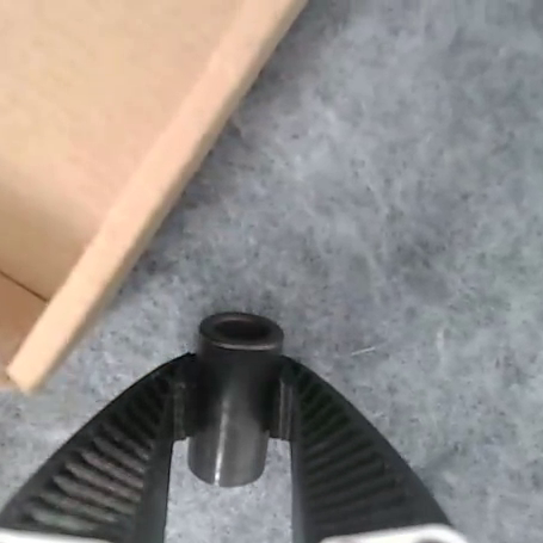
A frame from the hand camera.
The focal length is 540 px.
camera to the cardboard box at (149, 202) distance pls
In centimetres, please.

It's about 8.4 cm away.

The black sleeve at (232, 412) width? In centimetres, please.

The black sleeve at (232, 412): about 2.0 cm.

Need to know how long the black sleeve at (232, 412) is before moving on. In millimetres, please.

It's 37 mm long.

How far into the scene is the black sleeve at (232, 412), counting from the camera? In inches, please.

About 4.4 in.

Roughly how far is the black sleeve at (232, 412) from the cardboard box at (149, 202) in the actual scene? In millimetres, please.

The distance is about 49 mm.

